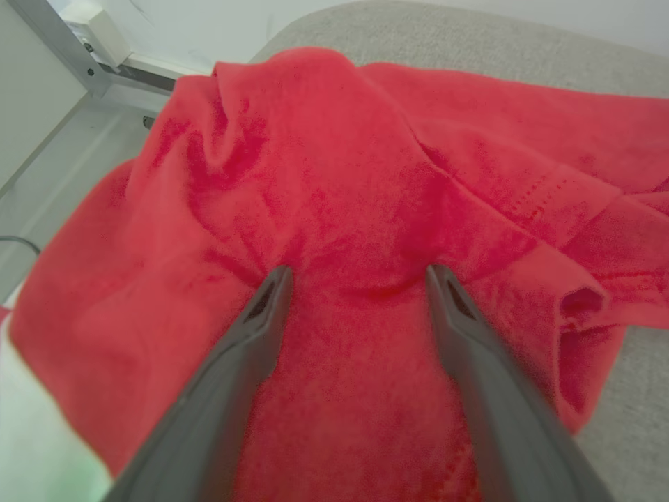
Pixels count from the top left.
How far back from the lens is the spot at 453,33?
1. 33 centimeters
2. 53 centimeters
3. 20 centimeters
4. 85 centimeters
3
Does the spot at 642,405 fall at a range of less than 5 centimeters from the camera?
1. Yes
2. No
2
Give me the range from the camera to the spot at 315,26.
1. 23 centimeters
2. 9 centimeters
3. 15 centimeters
1
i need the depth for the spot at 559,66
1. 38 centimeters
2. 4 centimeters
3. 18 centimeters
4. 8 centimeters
3
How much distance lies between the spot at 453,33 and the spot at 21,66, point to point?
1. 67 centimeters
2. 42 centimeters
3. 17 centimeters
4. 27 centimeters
1
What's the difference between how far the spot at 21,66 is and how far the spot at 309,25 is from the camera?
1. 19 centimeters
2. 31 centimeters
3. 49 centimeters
2
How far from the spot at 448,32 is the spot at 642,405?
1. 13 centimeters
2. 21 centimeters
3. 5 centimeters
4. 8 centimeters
2
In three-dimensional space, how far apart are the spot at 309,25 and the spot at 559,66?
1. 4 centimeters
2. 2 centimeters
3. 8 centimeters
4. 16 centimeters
4
